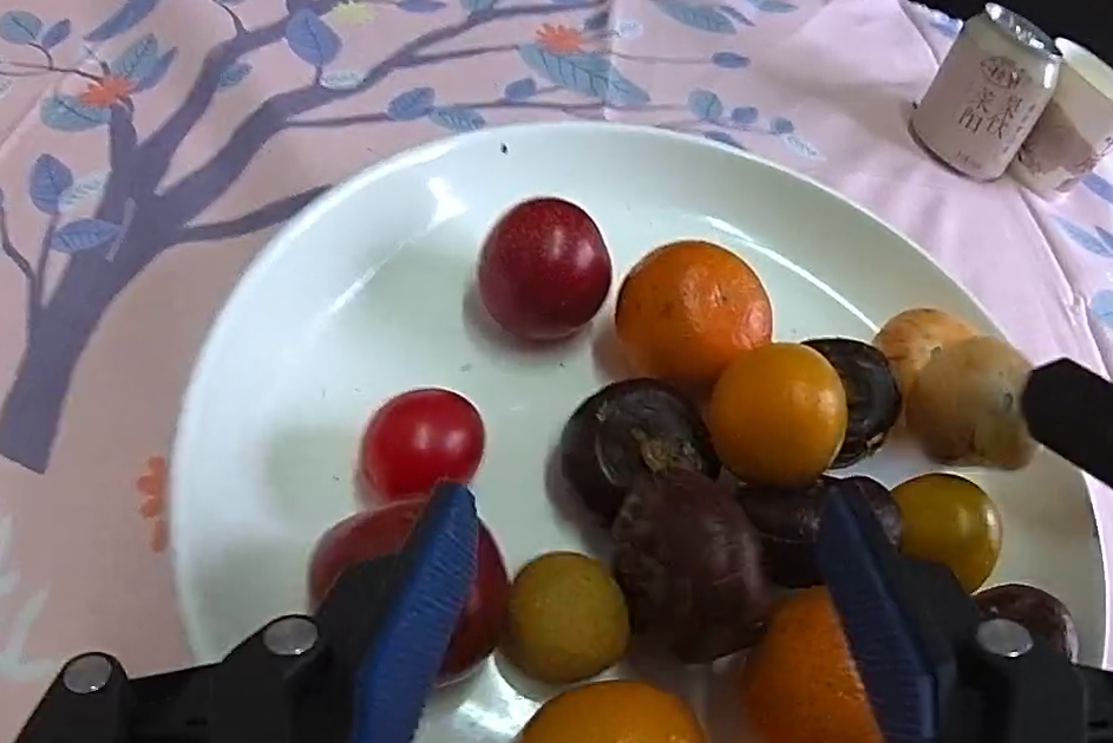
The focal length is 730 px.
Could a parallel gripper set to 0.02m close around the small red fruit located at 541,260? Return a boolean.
False
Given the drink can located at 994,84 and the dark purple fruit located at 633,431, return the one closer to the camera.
The dark purple fruit.
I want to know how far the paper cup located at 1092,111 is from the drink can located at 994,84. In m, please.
About 0.069m.
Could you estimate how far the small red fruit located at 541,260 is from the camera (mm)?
About 194mm.
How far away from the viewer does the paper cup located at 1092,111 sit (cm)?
About 34.9cm.
